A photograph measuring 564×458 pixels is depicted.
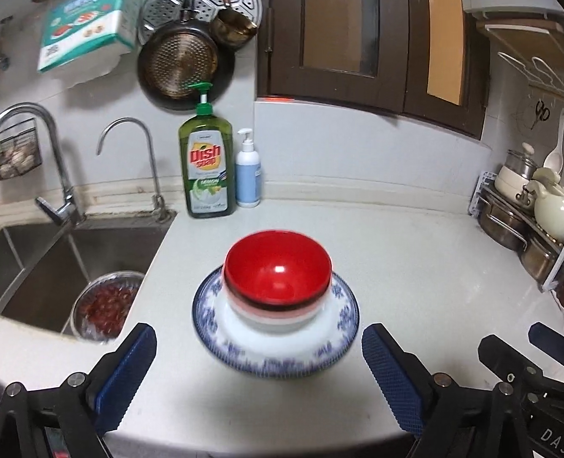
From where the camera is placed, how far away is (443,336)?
1.019 feet

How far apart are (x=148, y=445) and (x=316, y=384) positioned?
20.0 cm

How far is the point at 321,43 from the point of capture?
53.2 cm

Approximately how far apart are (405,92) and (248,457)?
32.85 inches

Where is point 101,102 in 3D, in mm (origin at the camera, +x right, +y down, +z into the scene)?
(-442, -336, 479)

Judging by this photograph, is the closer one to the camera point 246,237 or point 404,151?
point 246,237

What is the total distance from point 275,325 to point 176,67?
0.527 m

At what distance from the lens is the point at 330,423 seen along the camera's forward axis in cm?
21.1

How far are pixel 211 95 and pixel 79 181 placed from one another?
17.92 inches

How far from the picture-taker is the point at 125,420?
0.179 metres

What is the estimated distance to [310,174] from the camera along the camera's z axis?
2.130 feet

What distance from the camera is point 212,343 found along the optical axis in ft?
0.862

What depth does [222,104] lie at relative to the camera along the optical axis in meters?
0.536

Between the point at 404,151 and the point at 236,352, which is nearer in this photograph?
the point at 236,352

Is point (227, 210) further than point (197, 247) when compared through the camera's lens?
Yes

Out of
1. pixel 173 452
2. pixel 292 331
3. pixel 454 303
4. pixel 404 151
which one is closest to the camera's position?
pixel 173 452

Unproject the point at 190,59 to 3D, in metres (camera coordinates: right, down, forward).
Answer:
(-0.180, -0.361, 0.435)

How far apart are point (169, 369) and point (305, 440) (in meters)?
0.174

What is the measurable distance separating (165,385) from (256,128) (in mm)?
543

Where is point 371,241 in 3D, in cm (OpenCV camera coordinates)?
(18.9, 2.3, 52.2)

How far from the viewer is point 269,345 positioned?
0.906ft

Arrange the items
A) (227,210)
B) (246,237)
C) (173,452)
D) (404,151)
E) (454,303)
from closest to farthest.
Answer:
(173,452) < (246,237) < (454,303) < (227,210) < (404,151)

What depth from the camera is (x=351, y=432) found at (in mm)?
200
